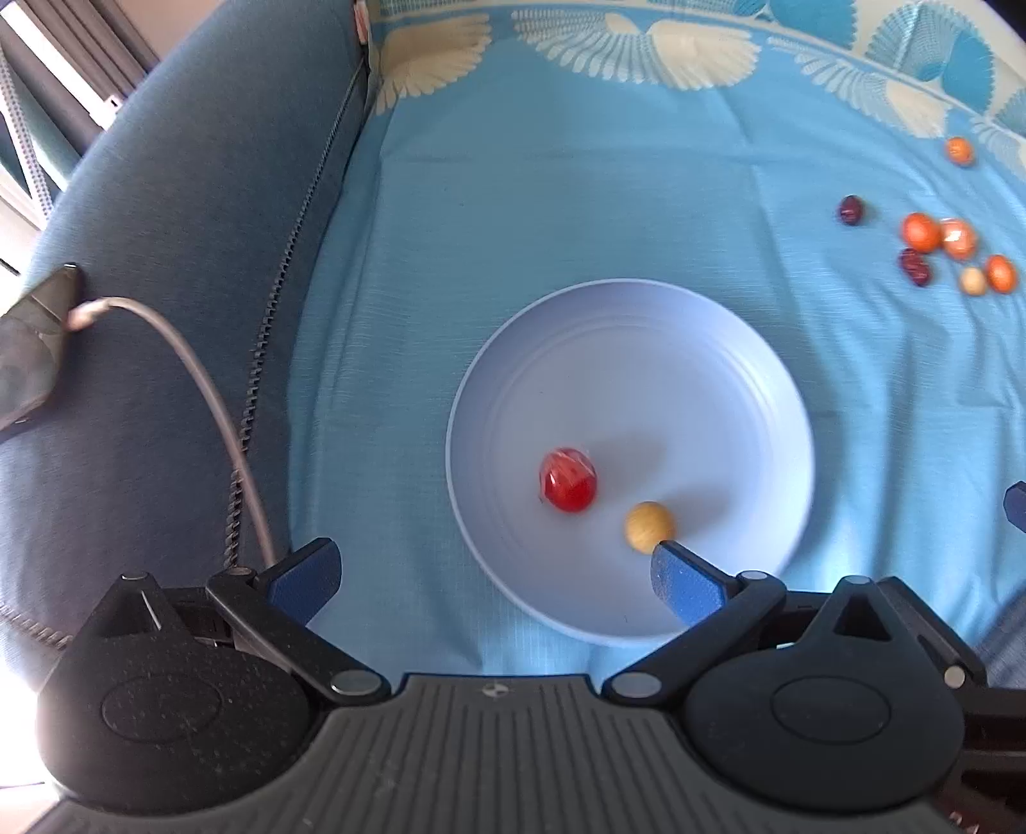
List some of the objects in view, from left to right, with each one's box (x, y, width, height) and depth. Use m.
- light blue plate: [446, 280, 368, 365]; 0.257 m
- red wrapped candy: [539, 447, 58, 66]; 0.232 m
- yellow ball: [624, 502, 52, 54]; 0.229 m

